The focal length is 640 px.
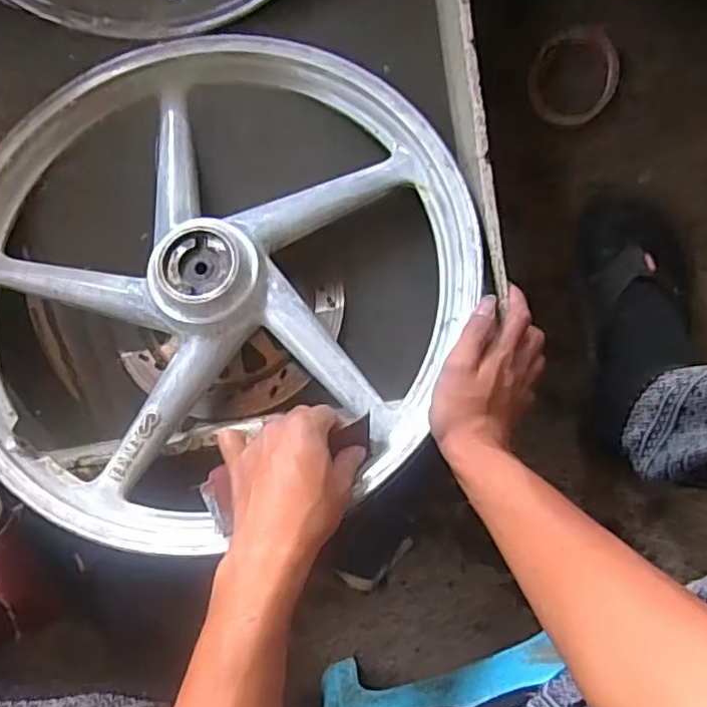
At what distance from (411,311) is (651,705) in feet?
1.354

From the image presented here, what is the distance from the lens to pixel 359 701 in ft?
1.843

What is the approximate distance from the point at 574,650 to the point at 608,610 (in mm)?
28

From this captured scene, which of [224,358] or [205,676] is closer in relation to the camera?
[205,676]

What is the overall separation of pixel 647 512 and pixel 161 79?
2.041 feet

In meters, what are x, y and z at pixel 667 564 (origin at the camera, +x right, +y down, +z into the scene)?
(0.319, 0.214, 0.635)

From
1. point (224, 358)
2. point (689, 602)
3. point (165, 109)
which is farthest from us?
point (165, 109)

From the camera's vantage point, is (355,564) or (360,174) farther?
(355,564)

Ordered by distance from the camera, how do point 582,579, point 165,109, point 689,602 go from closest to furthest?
point 689,602 < point 582,579 < point 165,109

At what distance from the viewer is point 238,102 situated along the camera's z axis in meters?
0.586

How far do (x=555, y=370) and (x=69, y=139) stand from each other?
0.507 metres

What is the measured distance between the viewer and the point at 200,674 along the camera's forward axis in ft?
1.093

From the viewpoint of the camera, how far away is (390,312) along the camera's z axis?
63.3 centimetres

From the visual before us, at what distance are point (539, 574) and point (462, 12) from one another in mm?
425

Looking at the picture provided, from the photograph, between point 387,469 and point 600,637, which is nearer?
point 600,637

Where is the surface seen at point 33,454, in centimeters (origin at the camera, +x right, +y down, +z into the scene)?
(-26.1, 8.3, 51.5)

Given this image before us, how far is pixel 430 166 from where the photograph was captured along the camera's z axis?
1.791 feet

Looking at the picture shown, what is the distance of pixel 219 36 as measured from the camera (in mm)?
588

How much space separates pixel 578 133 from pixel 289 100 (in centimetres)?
28.6

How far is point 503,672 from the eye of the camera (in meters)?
0.513

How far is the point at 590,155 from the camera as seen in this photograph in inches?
25.14

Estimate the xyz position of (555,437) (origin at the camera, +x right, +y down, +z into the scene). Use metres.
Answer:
(0.206, 0.087, 0.646)

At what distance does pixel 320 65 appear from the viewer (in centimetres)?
57.3
